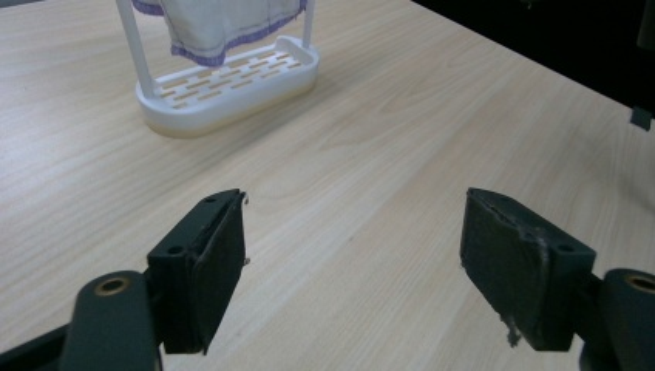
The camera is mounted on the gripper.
Operator: Checking: how far is the point at (x=187, y=129) from my camera right now?
Robot: 25.2 cm
Operator: Kindly provide the distance between the rack at (x=234, y=85) and the cloth at (x=224, y=25).
Robot: 7.6 cm
Operator: Quick check: how far is the point at (x=475, y=330) from the point at (x=187, y=129)?
Robot: 23.9 cm
Operator: How far back from the lens is the rack at (x=234, y=85)?
Robot: 29.2 cm
Operator: Can you tell me which is farther away, the point at (x=251, y=64) or the cloth at (x=224, y=25)?
Robot: the point at (x=251, y=64)
Operator: How far is it from the point at (x=274, y=269) over to the point at (x=223, y=224)?
Robot: 13.0 cm
Operator: Depth check: which is nearer the camera, the point at (x=274, y=269) or the point at (x=223, y=224)?
Robot: the point at (x=223, y=224)
